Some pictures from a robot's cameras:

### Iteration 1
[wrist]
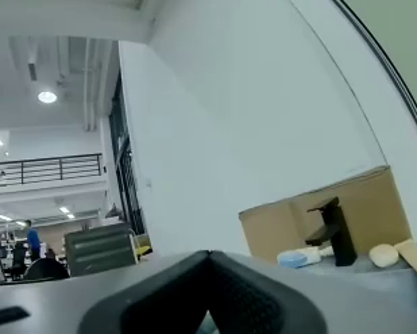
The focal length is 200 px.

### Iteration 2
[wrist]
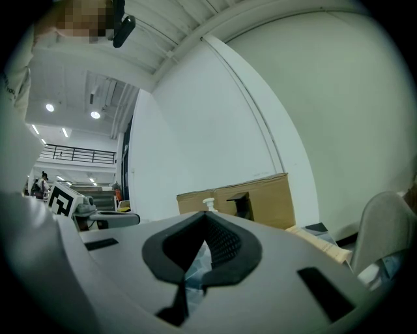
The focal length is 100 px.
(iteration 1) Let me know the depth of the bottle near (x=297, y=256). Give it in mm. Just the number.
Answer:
530
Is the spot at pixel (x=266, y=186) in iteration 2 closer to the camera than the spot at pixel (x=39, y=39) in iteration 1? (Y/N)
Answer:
Y
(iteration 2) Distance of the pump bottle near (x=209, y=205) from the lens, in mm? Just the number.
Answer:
343
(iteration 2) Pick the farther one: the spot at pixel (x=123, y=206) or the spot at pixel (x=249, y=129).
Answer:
spot at pixel (x=123, y=206)
